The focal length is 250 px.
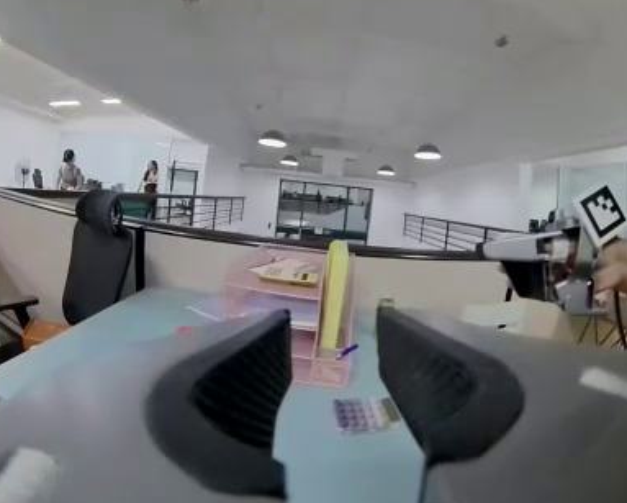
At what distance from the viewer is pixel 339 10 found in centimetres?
195.5

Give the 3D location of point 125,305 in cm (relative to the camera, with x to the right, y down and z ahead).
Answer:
(-68.1, 22.7, 80.5)

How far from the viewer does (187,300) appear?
3.157 ft

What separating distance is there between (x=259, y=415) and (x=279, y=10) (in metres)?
3.487

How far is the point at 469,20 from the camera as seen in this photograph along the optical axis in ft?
5.597

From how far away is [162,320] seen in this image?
2.565 ft

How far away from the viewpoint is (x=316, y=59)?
2926mm

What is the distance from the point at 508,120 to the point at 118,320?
197.32 inches

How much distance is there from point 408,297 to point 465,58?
3.485m

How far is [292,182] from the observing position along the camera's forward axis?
664.9cm

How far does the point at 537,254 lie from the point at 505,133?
4.563 m

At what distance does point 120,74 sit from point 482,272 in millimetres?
3730

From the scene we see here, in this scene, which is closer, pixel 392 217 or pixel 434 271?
pixel 434 271

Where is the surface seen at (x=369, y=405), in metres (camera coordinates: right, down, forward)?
(0.118, 0.350, 0.527)

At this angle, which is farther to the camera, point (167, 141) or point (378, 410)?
point (167, 141)

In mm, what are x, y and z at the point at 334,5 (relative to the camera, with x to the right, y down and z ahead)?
(212, -2727, 1890)

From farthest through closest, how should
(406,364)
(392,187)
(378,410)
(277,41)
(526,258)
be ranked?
(392,187), (277,41), (378,410), (526,258), (406,364)

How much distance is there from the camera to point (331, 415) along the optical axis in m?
0.514

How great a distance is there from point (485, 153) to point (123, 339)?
17.570 ft

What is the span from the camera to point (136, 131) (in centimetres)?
414.5

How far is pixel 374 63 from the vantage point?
2.842 meters

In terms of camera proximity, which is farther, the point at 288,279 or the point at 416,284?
the point at 416,284

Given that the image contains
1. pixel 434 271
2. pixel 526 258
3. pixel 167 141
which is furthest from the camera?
pixel 167 141
